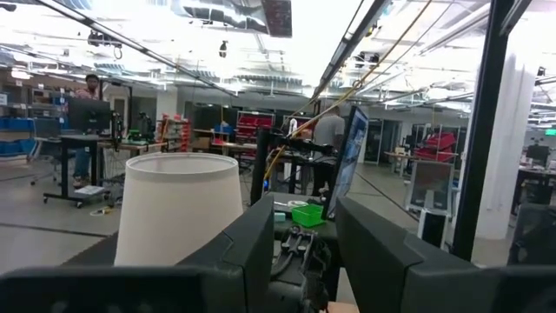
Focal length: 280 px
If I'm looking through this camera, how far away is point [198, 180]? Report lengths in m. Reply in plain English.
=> The depth is 0.46 meters.
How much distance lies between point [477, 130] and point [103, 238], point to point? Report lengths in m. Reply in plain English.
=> approx 3.33 meters
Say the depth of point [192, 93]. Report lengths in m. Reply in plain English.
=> Its depth is about 5.36 meters.
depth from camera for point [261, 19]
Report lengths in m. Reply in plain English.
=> 3.25 meters or so.
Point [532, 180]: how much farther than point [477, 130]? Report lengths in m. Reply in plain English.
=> Around 3.50 meters, I think.
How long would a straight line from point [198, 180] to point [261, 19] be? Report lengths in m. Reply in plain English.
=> About 3.25 meters apart.
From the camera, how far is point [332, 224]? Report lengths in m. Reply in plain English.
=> That's 1.23 meters.
